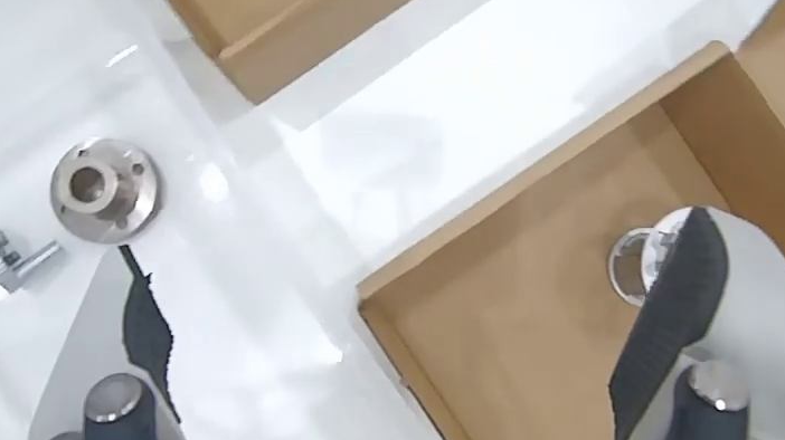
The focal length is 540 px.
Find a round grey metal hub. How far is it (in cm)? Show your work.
Position in the image: (103, 181)
Edge pixels: (98, 241), (112, 139)
Apparent size = √((112 - 98)² + (241 - 139)²) = 103 px
Physical size ≈ 5.4 cm
Distance = focal length × physical size / apparent size = 540 × 5.4 / 103 = 28.3 cm
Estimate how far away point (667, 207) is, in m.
0.307
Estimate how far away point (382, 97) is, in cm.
30.1
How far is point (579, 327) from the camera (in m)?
0.296
